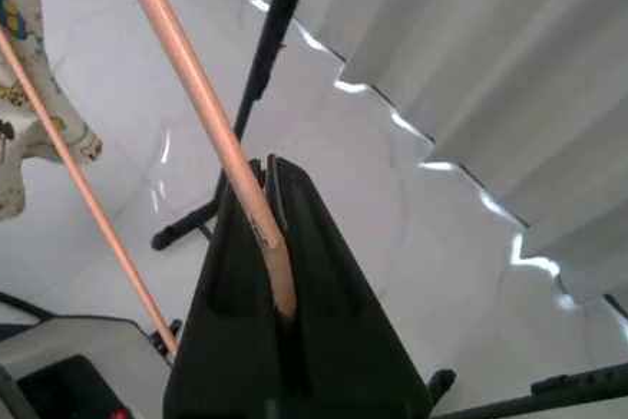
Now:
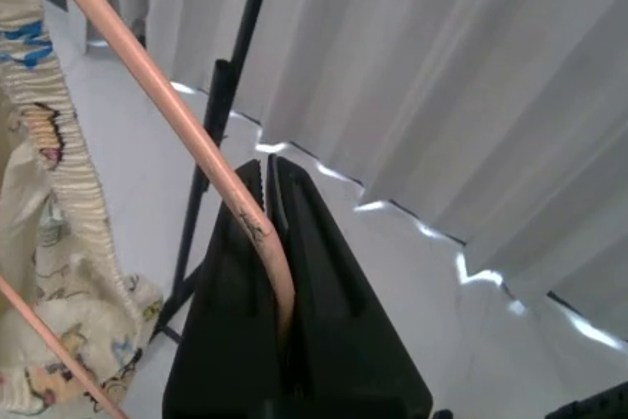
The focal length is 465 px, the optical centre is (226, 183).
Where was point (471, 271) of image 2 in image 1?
[524, 255]
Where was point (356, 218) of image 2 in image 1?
[418, 174]
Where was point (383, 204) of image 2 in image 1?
[451, 167]
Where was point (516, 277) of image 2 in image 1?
[574, 272]
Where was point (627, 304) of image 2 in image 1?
out of view
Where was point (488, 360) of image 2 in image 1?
[513, 342]
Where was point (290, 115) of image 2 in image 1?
[376, 57]
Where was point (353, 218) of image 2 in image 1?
[415, 174]
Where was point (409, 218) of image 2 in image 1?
[475, 187]
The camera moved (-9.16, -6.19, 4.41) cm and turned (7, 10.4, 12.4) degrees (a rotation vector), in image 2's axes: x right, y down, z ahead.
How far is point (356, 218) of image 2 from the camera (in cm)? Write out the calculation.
Match in image 1: (418, 174)
Lens distortion: small
Corrected for the turn = (418, 174) rotated by (-7, -10.4, -12.4) degrees = (326, 200)
Parallax in x = 326 - 356 = -30 px
Pixels from centre = 326 - 226 = 100 px
Depth = (focal length * move right - pixels from centre * move ahead) / parallax = (465 * (-9.16) - 100 * 4.41) / (-30) = (-4259.4 - 441) / (-30) = -4700.4 / (-30) = 156.7 cm
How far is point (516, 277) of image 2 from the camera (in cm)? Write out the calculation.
Match in image 1: (574, 272)
Lens distortion: too large to triangulate
Depth by eye ≈ 144.3 cm
